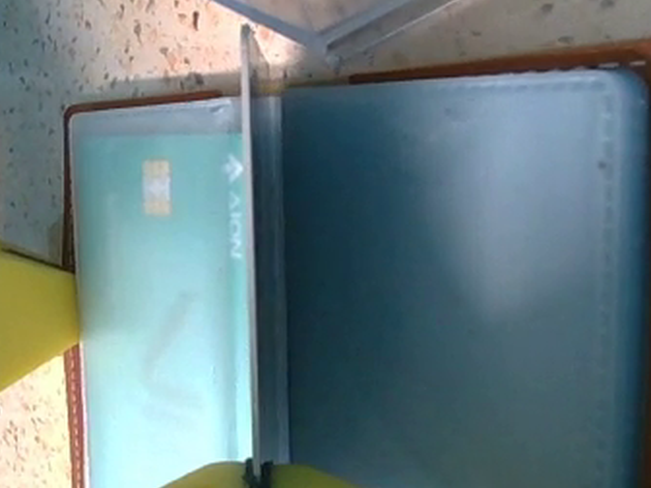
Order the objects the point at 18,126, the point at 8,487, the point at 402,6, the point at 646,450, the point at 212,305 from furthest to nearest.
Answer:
the point at 8,487 → the point at 18,126 → the point at 212,305 → the point at 402,6 → the point at 646,450

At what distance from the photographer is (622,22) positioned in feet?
0.32

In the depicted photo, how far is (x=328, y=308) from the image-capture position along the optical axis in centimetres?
11.8

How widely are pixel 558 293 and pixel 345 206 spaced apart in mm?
34

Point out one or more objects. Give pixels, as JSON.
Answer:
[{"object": "credit card", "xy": [252, 256]}]

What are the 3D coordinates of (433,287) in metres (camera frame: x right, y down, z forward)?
(0.014, 0.006, 0.105)

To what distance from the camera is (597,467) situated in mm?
95

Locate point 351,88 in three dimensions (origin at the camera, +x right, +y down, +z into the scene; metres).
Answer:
(0.004, -0.023, 0.113)

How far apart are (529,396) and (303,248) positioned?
0.04m

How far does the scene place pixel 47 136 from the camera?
0.639ft

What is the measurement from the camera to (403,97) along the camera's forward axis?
0.10m

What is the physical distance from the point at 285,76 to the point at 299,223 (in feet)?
0.10

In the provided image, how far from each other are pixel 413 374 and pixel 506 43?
0.05m

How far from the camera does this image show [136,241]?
0.15 m

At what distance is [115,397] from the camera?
0.16 m

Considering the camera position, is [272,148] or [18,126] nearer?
[272,148]

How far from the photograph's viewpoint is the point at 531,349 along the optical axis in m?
0.10

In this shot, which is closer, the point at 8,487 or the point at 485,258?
the point at 485,258
